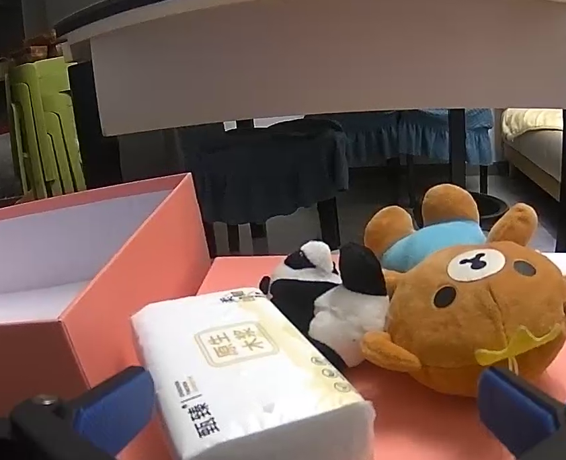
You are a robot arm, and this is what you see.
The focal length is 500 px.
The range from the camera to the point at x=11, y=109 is 67.6 in.
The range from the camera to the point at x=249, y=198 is 52.1 in.
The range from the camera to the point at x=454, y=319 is 9.9 in.
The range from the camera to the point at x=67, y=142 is 69.9 in.
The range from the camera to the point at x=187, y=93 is 26.0 in.
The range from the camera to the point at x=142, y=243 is 14.2 in.
